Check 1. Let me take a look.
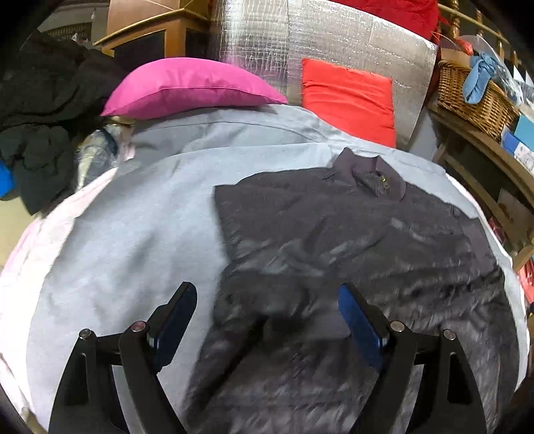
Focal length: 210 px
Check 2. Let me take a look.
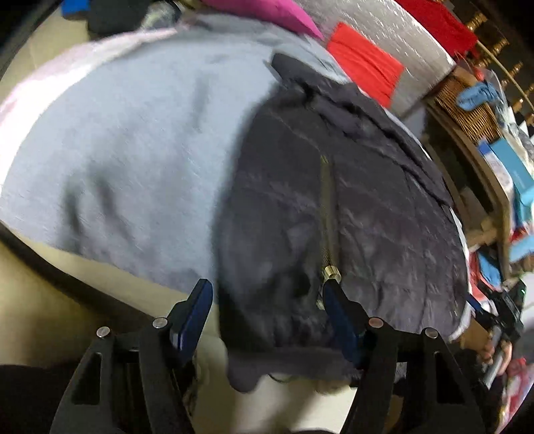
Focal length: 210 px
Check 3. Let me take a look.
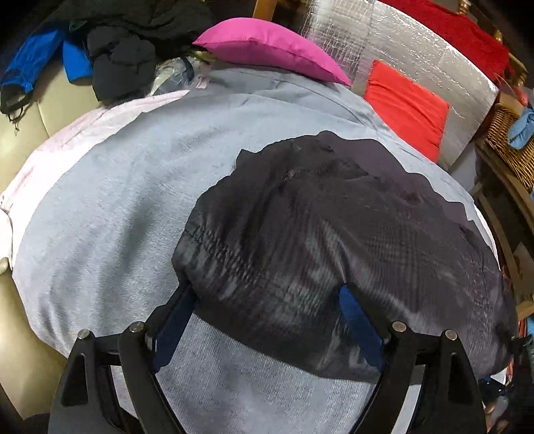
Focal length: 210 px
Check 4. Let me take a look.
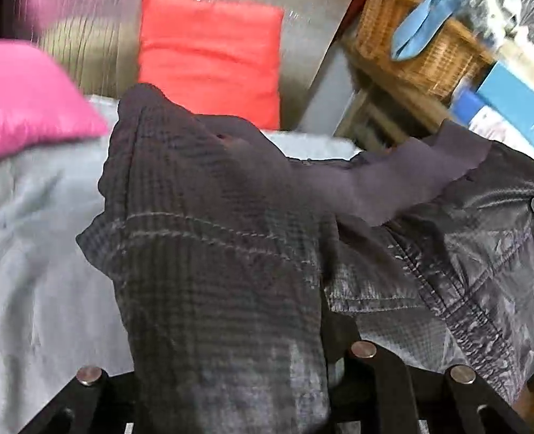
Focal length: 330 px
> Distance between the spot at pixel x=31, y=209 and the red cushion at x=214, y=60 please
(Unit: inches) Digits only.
22.2
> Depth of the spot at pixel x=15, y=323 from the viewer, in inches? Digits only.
12.6
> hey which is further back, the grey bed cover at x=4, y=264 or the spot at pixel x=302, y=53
spot at pixel x=302, y=53
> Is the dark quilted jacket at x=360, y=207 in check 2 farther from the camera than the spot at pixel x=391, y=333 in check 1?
yes
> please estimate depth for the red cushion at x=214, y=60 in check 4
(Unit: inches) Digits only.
29.9
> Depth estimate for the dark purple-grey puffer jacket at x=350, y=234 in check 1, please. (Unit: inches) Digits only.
8.0
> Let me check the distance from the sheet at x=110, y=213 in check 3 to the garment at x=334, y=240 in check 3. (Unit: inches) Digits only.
7.8
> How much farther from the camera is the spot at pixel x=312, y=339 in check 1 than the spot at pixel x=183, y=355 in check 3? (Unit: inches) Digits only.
1.5
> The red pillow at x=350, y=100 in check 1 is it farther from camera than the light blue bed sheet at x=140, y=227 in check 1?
yes
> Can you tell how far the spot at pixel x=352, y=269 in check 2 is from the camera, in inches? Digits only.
5.7
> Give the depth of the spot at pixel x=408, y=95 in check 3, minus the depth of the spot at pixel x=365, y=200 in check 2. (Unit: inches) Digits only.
14.3
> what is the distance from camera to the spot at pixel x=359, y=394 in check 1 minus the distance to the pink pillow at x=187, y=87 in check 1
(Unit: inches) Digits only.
-7.7
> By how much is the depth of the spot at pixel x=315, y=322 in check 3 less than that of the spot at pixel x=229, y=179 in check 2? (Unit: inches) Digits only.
1.4
